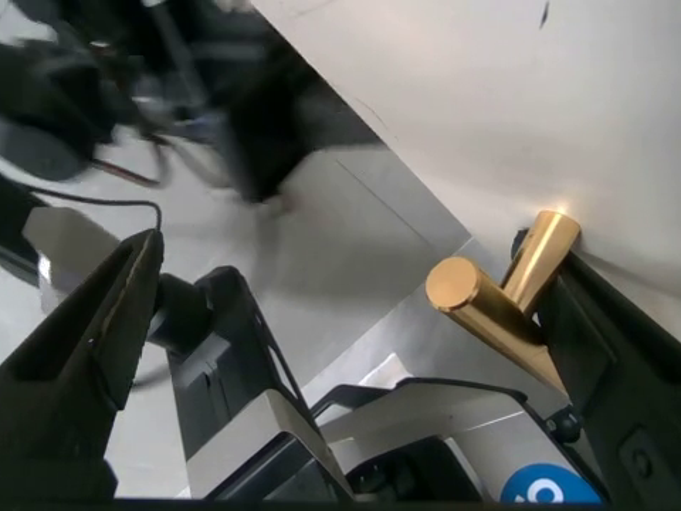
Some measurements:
Query: What is the depth value of the point at x=457, y=460?
A: 712 mm B: 1037 mm
Result: A
Query: Please tell me the depth of the point at x=349, y=423 as seen from the camera.
A: 561 mm B: 800 mm
Result: B
Query: Tell me the distance from the viewpoint to the point at x=424, y=466.
A: 1571 mm B: 724 mm C: 3413 mm
Result: B
Query: Guess how far the point at x=426, y=463 is from the lens.
A: 1095 mm B: 317 mm C: 480 mm D: 725 mm
Result: D
Query: Give me the depth of the point at x=451, y=467.
A: 2608 mm B: 1358 mm C: 707 mm
Result: C
Query: Range to the point at x=467, y=446?
A: 1188 mm B: 1982 mm C: 427 mm D: 712 mm
Result: D
Query: i need the depth for the point at x=392, y=409
A: 804 mm B: 1769 mm C: 3889 mm D: 366 mm
Result: A
